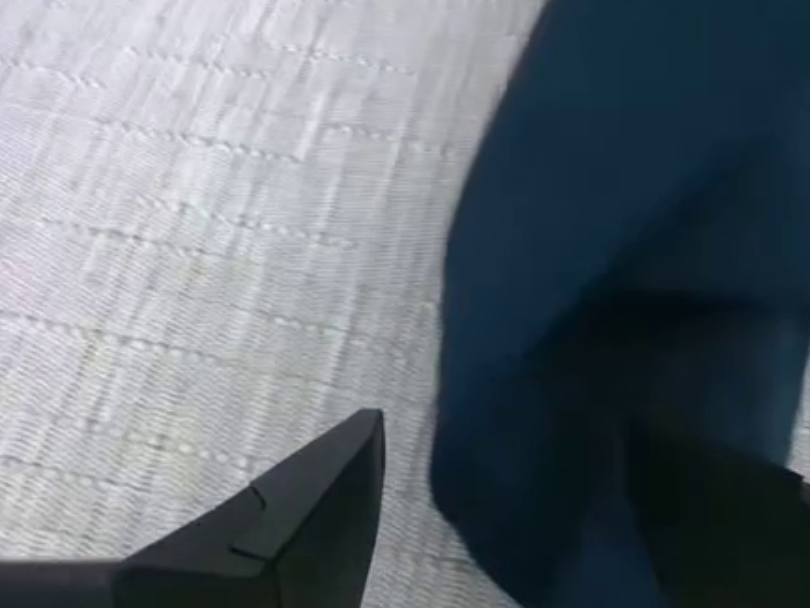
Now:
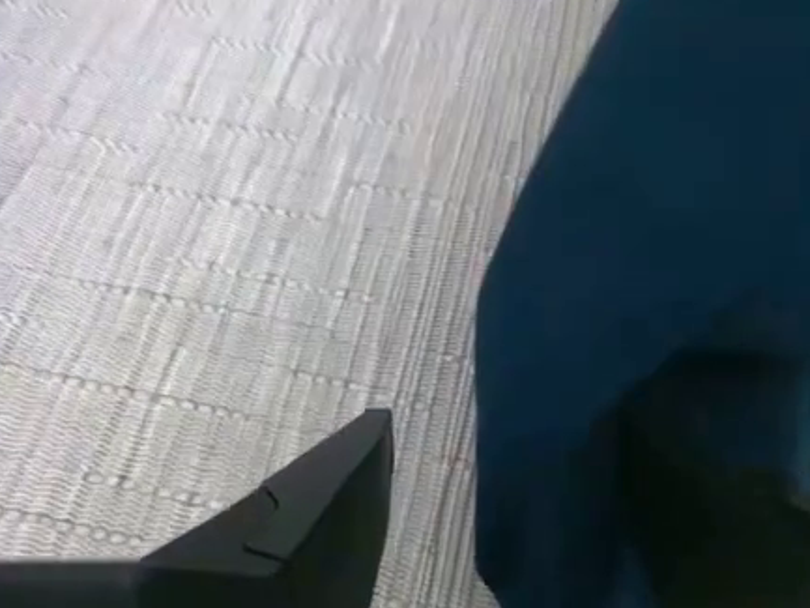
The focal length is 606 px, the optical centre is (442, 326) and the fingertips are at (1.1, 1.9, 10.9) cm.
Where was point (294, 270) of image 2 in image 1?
[270, 213]
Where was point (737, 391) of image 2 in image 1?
[718, 337]
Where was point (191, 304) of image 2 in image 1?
[163, 246]
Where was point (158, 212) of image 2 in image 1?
[128, 151]
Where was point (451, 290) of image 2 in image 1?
[430, 236]
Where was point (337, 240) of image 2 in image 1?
[314, 183]
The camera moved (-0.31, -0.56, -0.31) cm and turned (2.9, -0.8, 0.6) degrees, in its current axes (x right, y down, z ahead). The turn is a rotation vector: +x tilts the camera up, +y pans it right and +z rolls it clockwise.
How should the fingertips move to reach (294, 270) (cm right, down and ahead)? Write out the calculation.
Same point in image 1: (270, 213)
Lens distortion: small
Corrected for the turn = (270, 213) rotated by (-2.9, 0.8, -0.6) degrees = (279, 247)
Shift in y = 247 - 270 = -23 px
Pixels from centre = 247 - 326 = -79 px
Depth = (focal length · move down - pixels from centre · move ahead) / shift = (606 · (-0.56) - (-79) · (-0.31)) / (-23) = (-339.36 - 24.49) / (-23) = -363.85 / (-23) = 15.8 cm
Right of the camera = (x - centre x) · depth / focal length = (294 - 442) · 15.8 / 606 = -3.9 cm
Down from the camera = (y - centre y) · depth / focal length = (270 - 326) · 15.8 / 606 = -1.5 cm
Offset = (right, down, depth) - fingertips = (-3.9, -1.5, 15.8) - (1.1, 1.9, 10.9) = (-5.0, -3.4, 4.9) cm
Between the fingers? no
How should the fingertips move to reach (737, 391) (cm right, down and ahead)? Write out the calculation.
Same point in image 1: (718, 337)
Lens distortion: small
Corrected for the turn = (718, 337) rotated by (-2.9, 0.8, -0.6) degrees = (729, 365)
Shift in y = 365 - 391 = -26 px
Pixels from centre = 365 - 326 = 39 px
Depth = (focal length · move down - pixels from centre · move ahead) / shift = (606 · (-0.56) - 39 · (-0.31)) / (-26) = (-339.36 - (-12.09)) / (-26) = -327.27 / (-26) = 12.6 cm
Right of the camera = (x - centre x) · depth / focal length = (737 - 442) · 12.6 / 606 = 6.1 cm
Down from the camera = (y - centre y) · depth / focal length = (391 - 326) · 12.6 / 606 = 1.4 cm
Offset = (right, down, depth) - fingertips = (6.1, 1.4, 12.6) - (1.1, 1.9, 10.9) = (5.0, -0.5, 1.7) cm
Between the fingers? no
